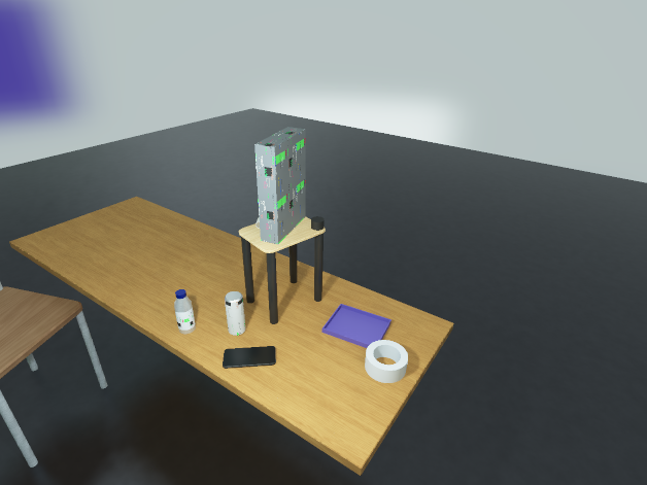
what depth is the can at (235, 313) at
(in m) 1.22
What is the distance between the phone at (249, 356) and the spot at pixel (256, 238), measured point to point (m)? 0.34
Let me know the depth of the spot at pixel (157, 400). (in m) 1.82
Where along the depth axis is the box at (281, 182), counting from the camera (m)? 1.15
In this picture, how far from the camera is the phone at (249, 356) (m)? 1.18
